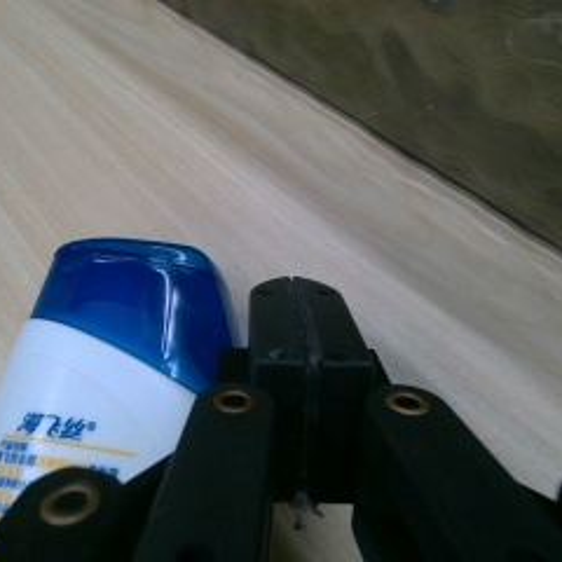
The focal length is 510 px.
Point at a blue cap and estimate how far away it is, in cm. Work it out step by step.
Pixel: (136, 291)
Edge pixels: (122, 347), (170, 243)
Size in pixels = sqrt((170 - 122)^2 + (347 - 243)^2) = 115 px
Real size: about 2.3 cm
Depth = focal length * real size / size in pixels = 510 * 2.3 / 115 = 10.2 cm
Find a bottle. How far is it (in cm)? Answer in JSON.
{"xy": [129, 331], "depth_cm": 10.0}
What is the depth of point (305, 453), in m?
0.08
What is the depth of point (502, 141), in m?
0.13
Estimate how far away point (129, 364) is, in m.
0.10
